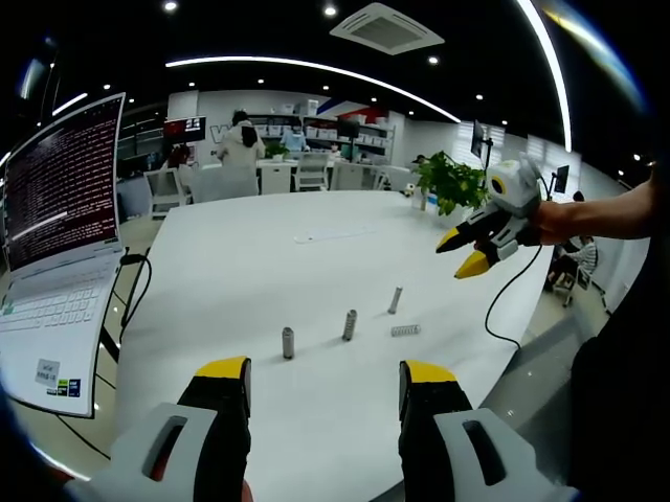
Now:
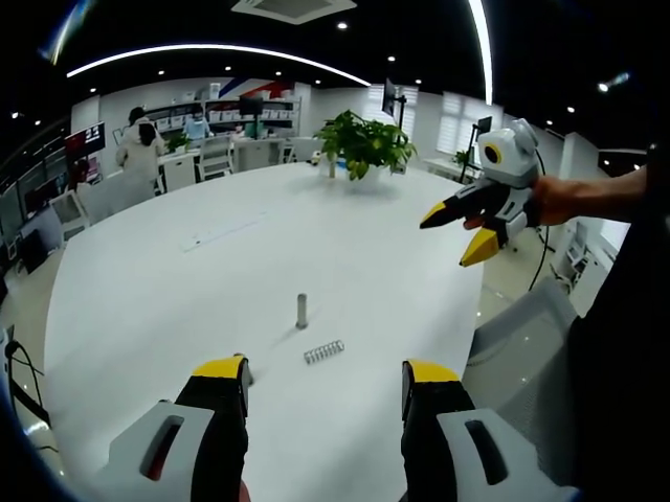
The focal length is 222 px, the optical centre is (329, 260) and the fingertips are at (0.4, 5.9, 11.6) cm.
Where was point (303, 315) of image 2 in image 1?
[395, 304]
